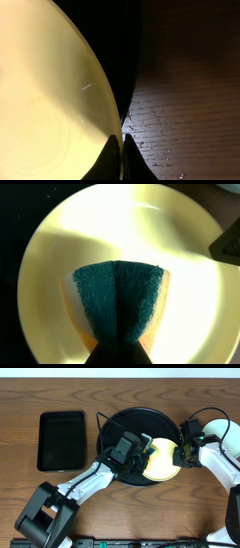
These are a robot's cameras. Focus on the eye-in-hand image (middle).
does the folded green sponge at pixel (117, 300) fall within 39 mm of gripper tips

Yep

